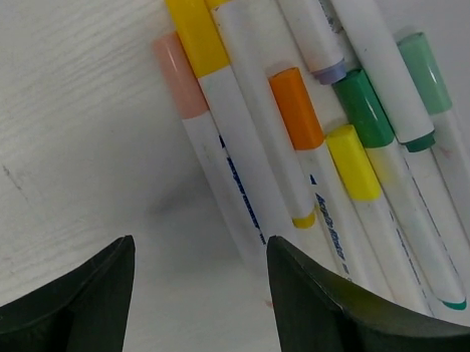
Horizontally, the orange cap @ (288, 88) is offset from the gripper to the right.
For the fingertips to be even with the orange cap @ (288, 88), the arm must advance 1.4 inches.
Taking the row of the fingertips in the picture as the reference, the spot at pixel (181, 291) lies below it.
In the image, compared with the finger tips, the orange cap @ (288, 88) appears higher.
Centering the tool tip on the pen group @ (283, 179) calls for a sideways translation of 1.3 inches to the right.
